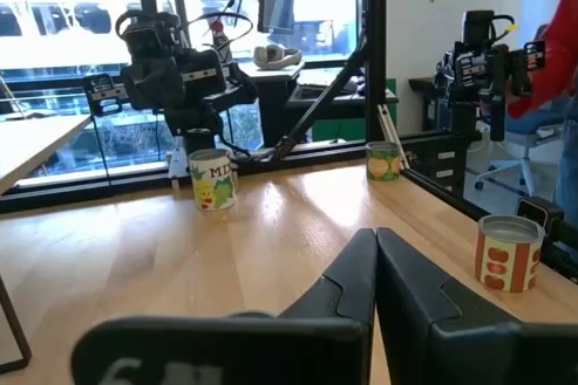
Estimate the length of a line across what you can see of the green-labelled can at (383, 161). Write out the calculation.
Real span ≈ 6.1 cm
Opposite edges: (367, 161), (400, 161)
Apparent span = 400 − 367 = 33 px
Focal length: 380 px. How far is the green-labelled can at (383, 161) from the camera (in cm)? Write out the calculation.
Depth = focal length × real span ÷ apparent span = 380 × 6.1 ÷ 33 = 70.2 cm
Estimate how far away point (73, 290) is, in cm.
40.3
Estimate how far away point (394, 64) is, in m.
2.50
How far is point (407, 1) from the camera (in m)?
2.42
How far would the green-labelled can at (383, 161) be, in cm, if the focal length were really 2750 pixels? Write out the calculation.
Depth = focal length × real span ÷ apparent span = 2750 × 6.1 ÷ 33 = 508.3 cm
